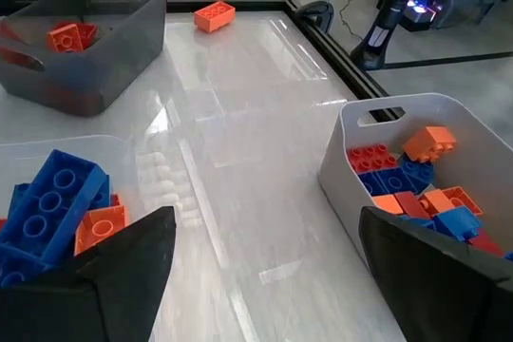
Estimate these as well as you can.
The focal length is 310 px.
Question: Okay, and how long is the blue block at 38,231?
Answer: about 0.062 m

